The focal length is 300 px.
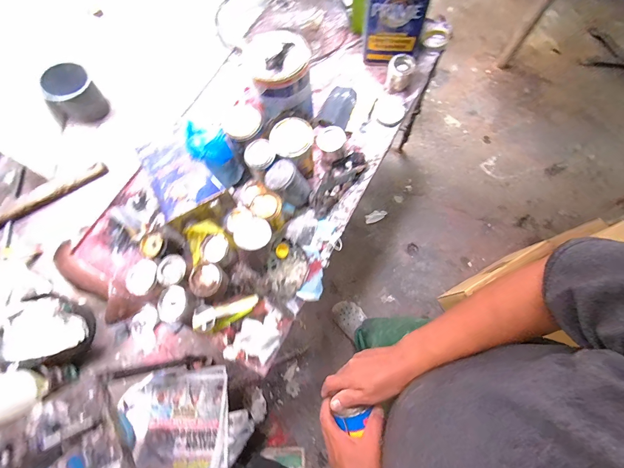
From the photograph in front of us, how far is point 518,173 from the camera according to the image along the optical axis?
5.373 ft

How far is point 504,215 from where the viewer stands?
5.155 feet

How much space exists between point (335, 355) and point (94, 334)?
1.103 m

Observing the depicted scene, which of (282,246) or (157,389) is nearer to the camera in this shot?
(282,246)

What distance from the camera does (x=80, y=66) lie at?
69.34 inches

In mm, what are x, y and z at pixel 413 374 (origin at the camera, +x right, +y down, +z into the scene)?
(146, 203, 436)

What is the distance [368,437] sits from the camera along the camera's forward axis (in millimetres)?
447

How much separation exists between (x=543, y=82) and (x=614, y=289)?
7.205ft

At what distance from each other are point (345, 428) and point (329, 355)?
91.6 centimetres

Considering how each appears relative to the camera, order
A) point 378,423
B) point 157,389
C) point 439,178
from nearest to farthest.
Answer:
point 378,423, point 157,389, point 439,178

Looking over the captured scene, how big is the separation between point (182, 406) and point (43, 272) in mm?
1087

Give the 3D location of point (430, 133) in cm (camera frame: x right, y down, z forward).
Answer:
(67.4, -56.7, 171.3)

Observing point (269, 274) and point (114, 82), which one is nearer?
point (269, 274)

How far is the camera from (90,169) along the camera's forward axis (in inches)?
65.71

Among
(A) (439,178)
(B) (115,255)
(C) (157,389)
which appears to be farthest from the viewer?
(A) (439,178)

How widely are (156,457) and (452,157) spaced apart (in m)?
1.871

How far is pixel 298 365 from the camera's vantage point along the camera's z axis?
1.358 meters

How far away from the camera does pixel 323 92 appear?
0.954 metres

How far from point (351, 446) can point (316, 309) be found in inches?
37.84

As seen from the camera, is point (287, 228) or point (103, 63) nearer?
point (287, 228)

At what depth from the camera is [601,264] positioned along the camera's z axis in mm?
272

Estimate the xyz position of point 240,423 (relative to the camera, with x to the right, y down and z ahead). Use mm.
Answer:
(-260, 692, 1104)

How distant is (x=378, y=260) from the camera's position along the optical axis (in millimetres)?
1485
